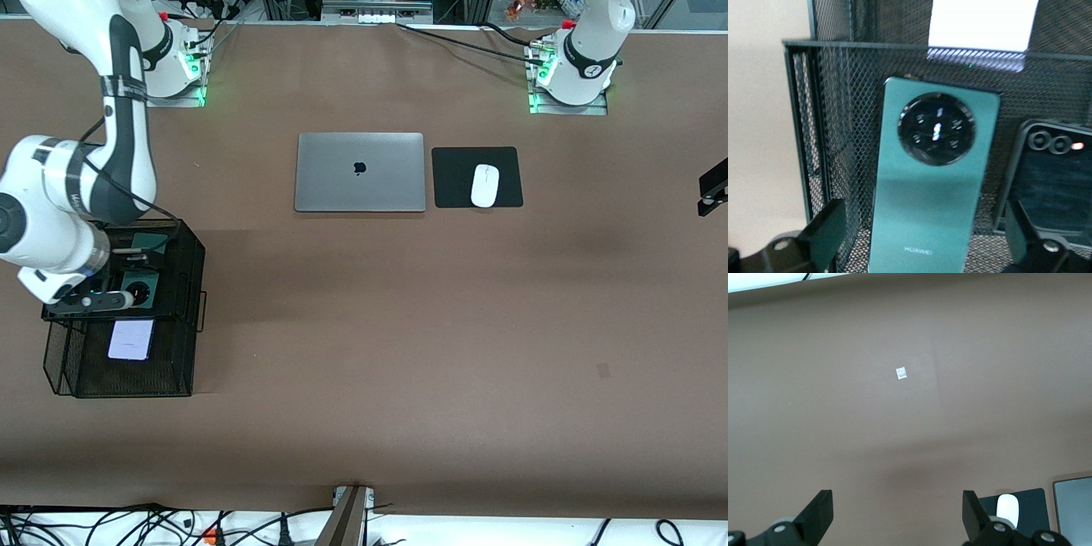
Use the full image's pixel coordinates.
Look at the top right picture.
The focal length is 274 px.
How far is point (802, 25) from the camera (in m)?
0.28
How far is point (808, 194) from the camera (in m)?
0.17
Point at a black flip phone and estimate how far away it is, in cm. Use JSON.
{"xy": [1068, 180], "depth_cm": 17.4}
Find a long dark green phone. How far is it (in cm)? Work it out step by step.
Location: (934, 178)
Endpoints: (876, 175), (981, 184)
Size in pixels = sqrt((981 - 876)**2 + (184 - 175)**2) = 105 px
Actual size ~ 6.8 cm
Distance = focal length * actual size / size in pixels = 274 * 6.8 / 105 = 17.7 cm
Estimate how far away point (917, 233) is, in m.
0.19
